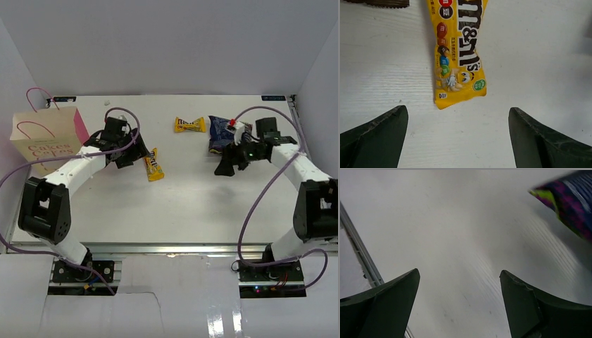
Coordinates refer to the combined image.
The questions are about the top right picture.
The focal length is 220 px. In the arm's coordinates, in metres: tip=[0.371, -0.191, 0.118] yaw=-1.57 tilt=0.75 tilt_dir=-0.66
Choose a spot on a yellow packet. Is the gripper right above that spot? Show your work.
Yellow packet: at (458, 45)
Spot straight below the gripper: (414, 78)
Gap right in the image ≈ 0.036 m
Gap up in the image ≈ 0.037 m
Image right, in the arm's axes = (cos(yaw), sin(yaw)) = (cos(-1.57), sin(-1.57)) = (0.001, -1.000)
Image up, in the arm's axes = (-sin(yaw), cos(yaw)) = (1.000, 0.001)
Move = gap right × image right + gap up × image up = 0.036 × (0.001, -1.000) + 0.037 × (1.000, 0.001) = (0.037, -0.036) m
New position = tip + move = (0.371, -0.191) + (0.037, -0.036) = (0.408, -0.227) m
Distance to move = √(0.037² + (-0.036)²) = 0.052 m
Lined up (within 0.02 m)? 0.052 ≥ 0.02, so no
